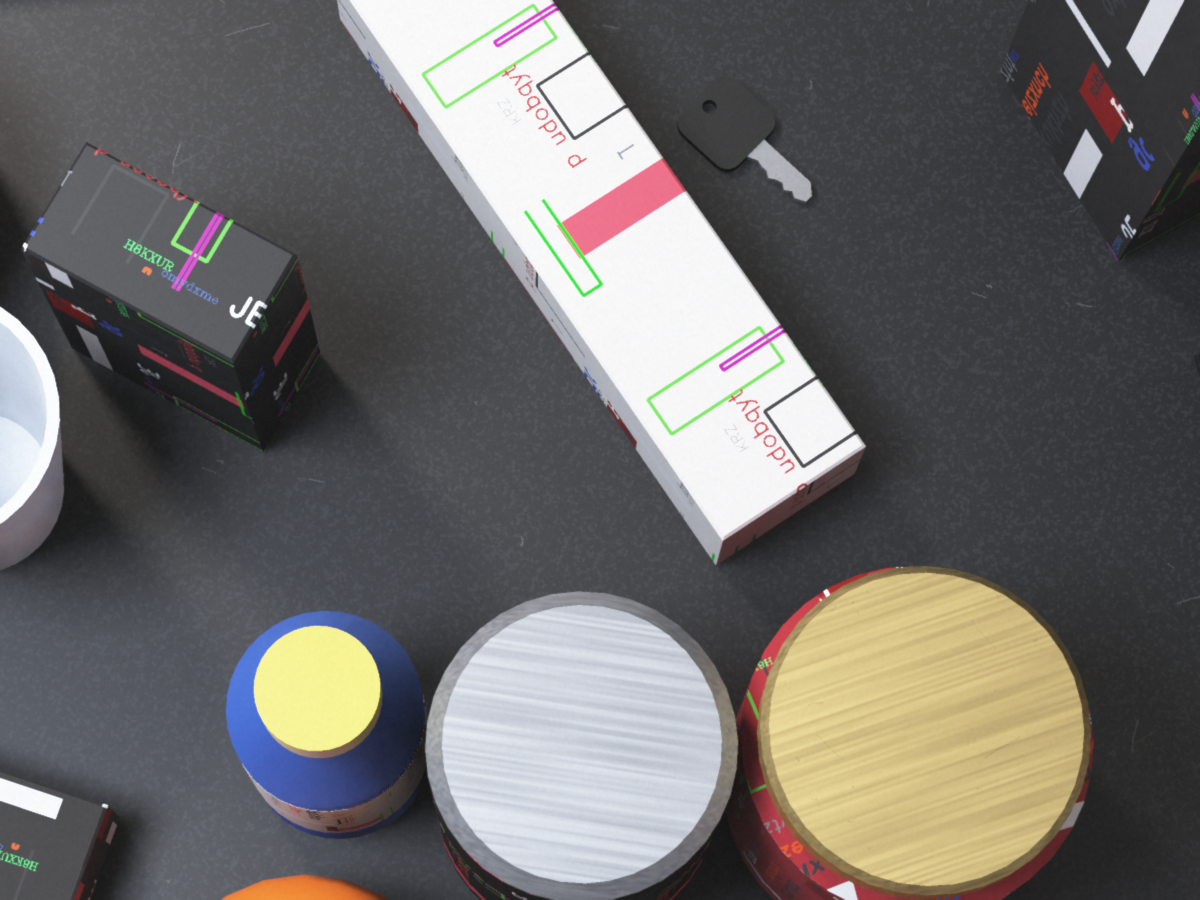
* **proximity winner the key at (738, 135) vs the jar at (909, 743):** The jar.
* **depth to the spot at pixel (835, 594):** 83 cm.
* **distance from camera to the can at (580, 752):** 82 cm.
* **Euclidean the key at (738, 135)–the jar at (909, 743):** 21 cm.
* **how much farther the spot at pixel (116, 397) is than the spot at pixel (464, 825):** 13 cm.
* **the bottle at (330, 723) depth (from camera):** 82 cm.
